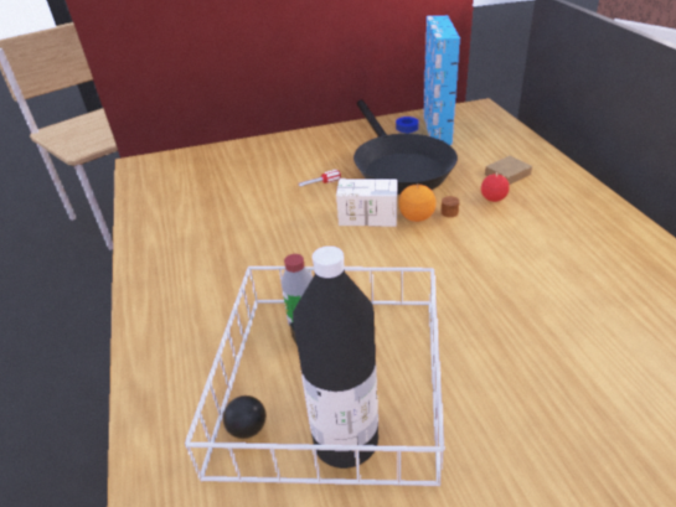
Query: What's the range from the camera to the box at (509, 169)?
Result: about 1237 millimetres
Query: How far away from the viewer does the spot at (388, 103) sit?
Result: about 1729 millimetres
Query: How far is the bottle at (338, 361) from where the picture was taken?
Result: about 578 millimetres
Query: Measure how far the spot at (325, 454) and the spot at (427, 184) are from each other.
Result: about 674 millimetres
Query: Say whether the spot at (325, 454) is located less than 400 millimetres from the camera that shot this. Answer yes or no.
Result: no
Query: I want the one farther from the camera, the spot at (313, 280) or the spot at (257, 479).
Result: the spot at (257, 479)
